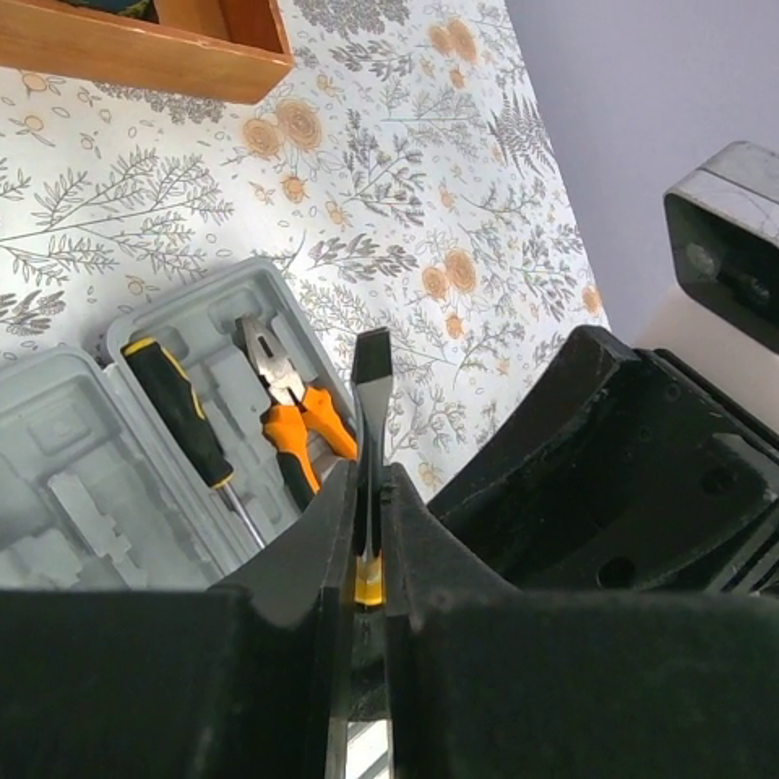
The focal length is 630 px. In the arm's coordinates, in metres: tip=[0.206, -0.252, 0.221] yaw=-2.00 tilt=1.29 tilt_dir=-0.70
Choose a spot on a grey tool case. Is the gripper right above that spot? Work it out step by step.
Grey tool case: at (43, 477)
Going straight down, the gripper lands at: (83, 530)
Error right in the image ≈ -0.016 m
Error up in the image ≈ 0.023 m
Image right, in the arm's axes = (cos(yaw), sin(yaw)) = (cos(-2.00), sin(-2.00)) = (-0.416, -0.909)
Image up, in the arm's axes = (-sin(yaw), cos(yaw)) = (0.909, -0.416)
Move = error right × image right + error up × image up = -0.016 × (-0.416, -0.909) + 0.023 × (0.909, -0.416) = (0.028, 0.005) m
New position = tip + move = (0.206, -0.252) + (0.028, 0.005) = (0.234, -0.247) m
Distance to move = √(0.028² + 0.005²) = 0.028 m
Lined up (within 0.02 m)? 0.028 ≥ 0.02, so no
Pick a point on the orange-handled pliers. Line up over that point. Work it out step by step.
Orange-handled pliers: at (302, 409)
Going straight down, the gripper lands at: (83, 530)
Error right in the image ≈ 0.114 m
Error up in the image ≈ 0.078 m
Image right, in the arm's axes = (cos(yaw), sin(yaw)) = (cos(-2.00), sin(-2.00)) = (-0.416, -0.909)
Image up, in the arm's axes = (-sin(yaw), cos(yaw)) = (0.909, -0.416)
Move = error right × image right + error up × image up = 0.114 × (-0.416, -0.909) + 0.078 × (0.909, -0.416) = (0.023, -0.136) m
New position = tip + move = (0.206, -0.252) + (0.023, -0.136) = (0.229, -0.388) m
Distance to move = √(0.023² + (-0.136)²) = 0.138 m
Lined up before moving (within 0.02 m)? 0.138 ≥ 0.02, so no
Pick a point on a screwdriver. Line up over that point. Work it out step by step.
Screwdriver: at (158, 369)
Going straight down, the gripper lands at: (83, 530)
Error right in the image ≈ 0.021 m
Error up in the image ≈ 0.079 m
Image right, in the arm's axes = (cos(yaw), sin(yaw)) = (cos(-2.00), sin(-2.00)) = (-0.416, -0.909)
Image up, in the arm's axes = (-sin(yaw), cos(yaw)) = (0.909, -0.416)
Move = error right × image right + error up × image up = 0.021 × (-0.416, -0.909) + 0.079 × (0.909, -0.416) = (0.063, -0.052) m
New position = tip + move = (0.206, -0.252) + (0.063, -0.052) = (0.269, -0.304) m
Distance to move = √(0.063² + (-0.052)²) = 0.082 m
Lined up before moving (within 0.02 m)? 0.082 ≥ 0.02, so no
